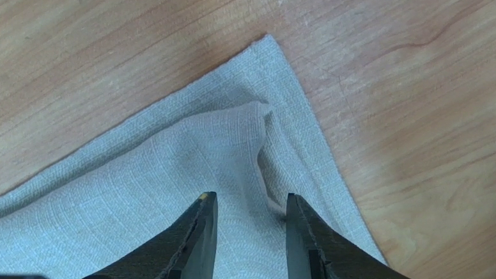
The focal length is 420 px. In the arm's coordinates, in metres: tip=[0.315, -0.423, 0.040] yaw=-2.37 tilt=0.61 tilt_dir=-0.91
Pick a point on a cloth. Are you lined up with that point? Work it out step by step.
Cloth: pixel (226, 139)
Where the gripper would land if lowered straight down: (248, 186)
Offset right in the image ≈ -0.009 m
Offset up in the image ≈ 0.020 m
Image right, in the arm's axes = (cos(yaw), sin(yaw)) = (cos(-2.37), sin(-2.37)) = (-0.717, -0.697)
Image up, in the arm's axes = (-sin(yaw), cos(yaw)) = (0.697, -0.717)
Move = offset right · image right + offset up · image up = -0.009 · (-0.717, -0.697) + 0.020 · (0.697, -0.717) = (0.020, -0.008) m
New position = tip + move = (0.315, -0.423) + (0.020, -0.008) = (0.335, -0.431) m
Length of the move = √(0.020² + (-0.008)²) = 0.022 m
Lined up (within 0.02 m)? 0.022 ≥ 0.02, so no
